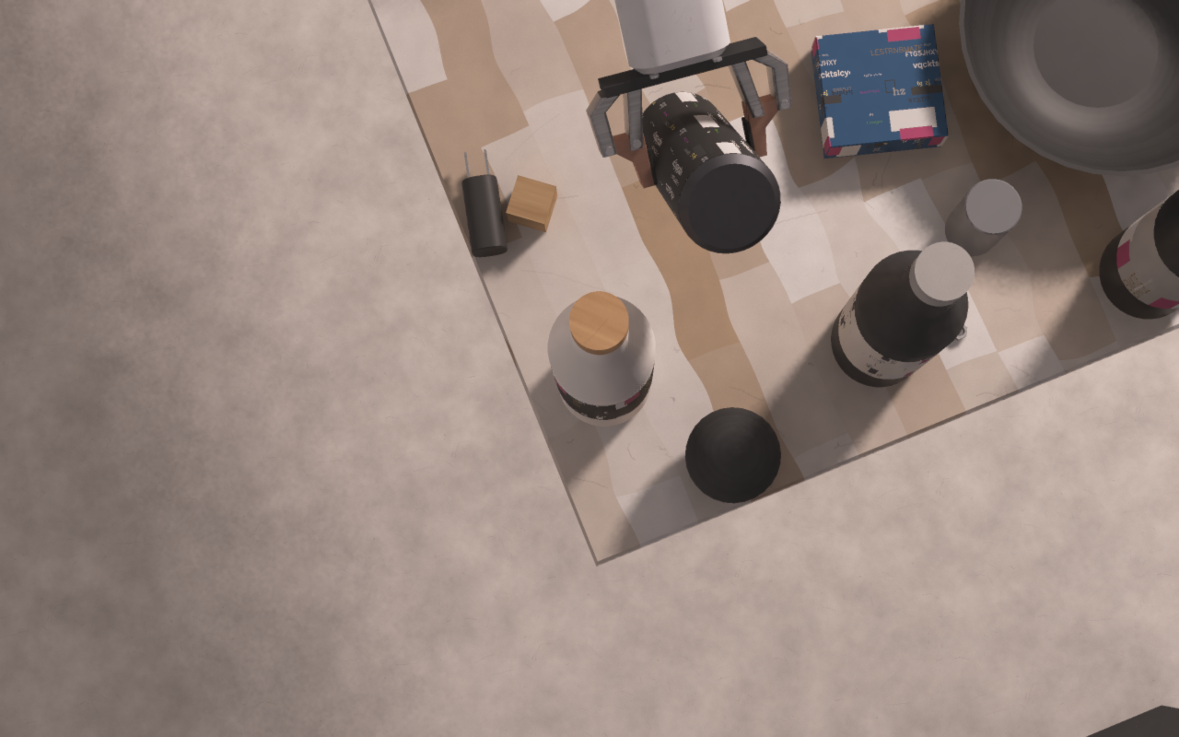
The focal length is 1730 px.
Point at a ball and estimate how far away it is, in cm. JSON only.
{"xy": [732, 455], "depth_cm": 103.0}
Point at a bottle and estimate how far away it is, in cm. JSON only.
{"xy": [602, 358], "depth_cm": 89.7}
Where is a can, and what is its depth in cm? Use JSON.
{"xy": [709, 174], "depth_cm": 86.3}
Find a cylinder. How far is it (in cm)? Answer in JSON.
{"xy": [984, 216], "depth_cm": 103.8}
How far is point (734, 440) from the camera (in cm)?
103.2
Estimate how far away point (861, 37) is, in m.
1.095
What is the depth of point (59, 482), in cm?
195.6
